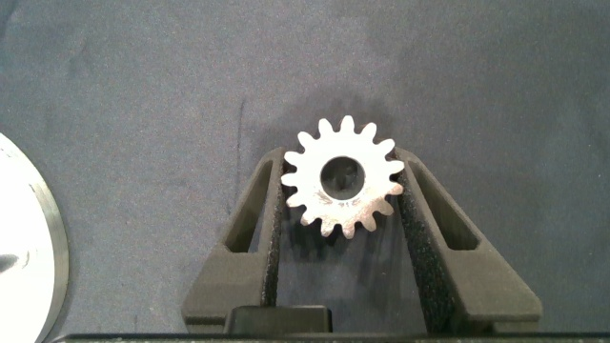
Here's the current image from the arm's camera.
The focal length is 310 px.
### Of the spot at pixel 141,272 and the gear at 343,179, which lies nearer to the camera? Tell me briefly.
Looks like the gear at 343,179.

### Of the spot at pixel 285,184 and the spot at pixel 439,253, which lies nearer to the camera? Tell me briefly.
Looks like the spot at pixel 439,253.

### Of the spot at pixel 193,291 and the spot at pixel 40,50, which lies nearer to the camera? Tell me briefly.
Looks like the spot at pixel 193,291.

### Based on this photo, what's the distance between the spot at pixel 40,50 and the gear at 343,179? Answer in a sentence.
It's about 13.8 centimetres.

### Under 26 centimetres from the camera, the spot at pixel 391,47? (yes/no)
Yes.

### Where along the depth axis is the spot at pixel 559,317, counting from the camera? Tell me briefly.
Roughly 13.3 centimetres from the viewpoint.

